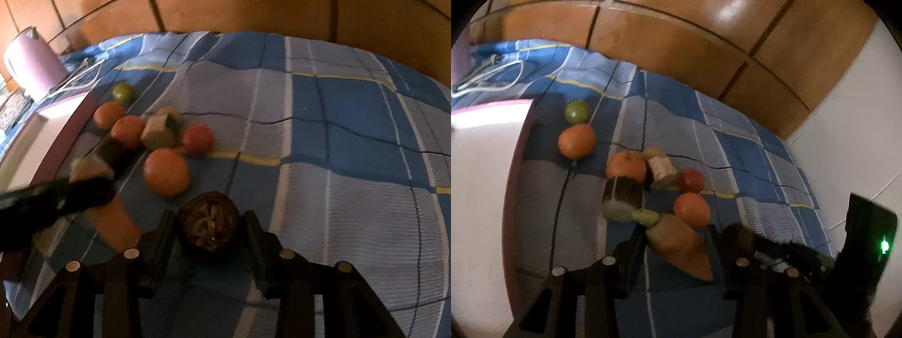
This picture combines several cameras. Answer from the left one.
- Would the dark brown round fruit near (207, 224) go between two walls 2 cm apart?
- No
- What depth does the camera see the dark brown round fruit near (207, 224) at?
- Approximately 10 cm
